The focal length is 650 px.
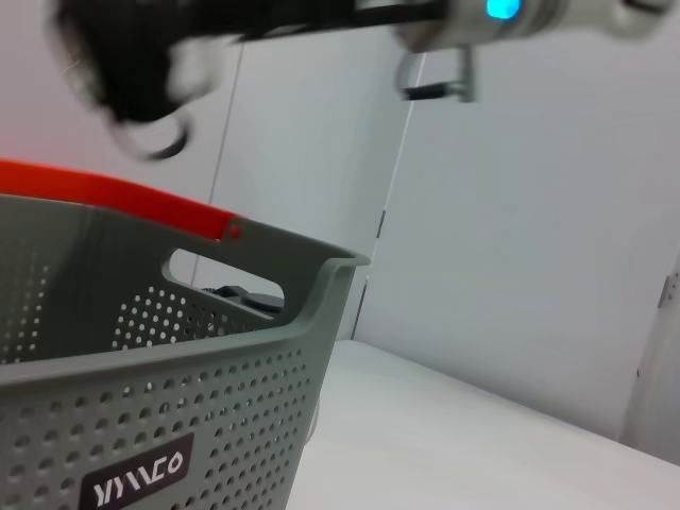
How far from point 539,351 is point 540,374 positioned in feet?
0.105

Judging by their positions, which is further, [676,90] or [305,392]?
[676,90]

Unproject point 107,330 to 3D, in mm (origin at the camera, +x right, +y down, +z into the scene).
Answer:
(-176, 56, 508)

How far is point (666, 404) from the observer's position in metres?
0.835

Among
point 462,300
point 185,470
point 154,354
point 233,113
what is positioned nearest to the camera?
point 154,354

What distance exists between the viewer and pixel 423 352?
968mm

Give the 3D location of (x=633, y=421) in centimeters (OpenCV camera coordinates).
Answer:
(39.1, 21.1, 85.1)

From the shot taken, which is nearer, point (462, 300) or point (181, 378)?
point (181, 378)

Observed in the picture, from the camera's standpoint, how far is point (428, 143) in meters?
0.961

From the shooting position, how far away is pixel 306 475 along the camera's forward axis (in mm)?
529

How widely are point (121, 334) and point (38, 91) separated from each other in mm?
188

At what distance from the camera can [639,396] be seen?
2.782ft

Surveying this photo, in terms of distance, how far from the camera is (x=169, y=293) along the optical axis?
1.616 ft

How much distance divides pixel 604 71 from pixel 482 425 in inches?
19.21

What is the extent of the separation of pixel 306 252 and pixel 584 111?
0.595 m

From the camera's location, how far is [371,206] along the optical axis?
951 millimetres

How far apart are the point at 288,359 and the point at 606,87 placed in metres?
0.701

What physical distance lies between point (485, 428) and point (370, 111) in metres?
0.432

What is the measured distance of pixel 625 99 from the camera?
2.791 feet

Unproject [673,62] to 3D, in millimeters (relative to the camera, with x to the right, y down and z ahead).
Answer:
(430, -250, 827)

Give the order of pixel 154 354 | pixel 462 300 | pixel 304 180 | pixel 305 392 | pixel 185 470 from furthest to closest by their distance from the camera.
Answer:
pixel 462 300 > pixel 304 180 > pixel 305 392 > pixel 185 470 > pixel 154 354

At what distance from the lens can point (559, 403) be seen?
2.907ft

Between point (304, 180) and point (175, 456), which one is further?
point (304, 180)
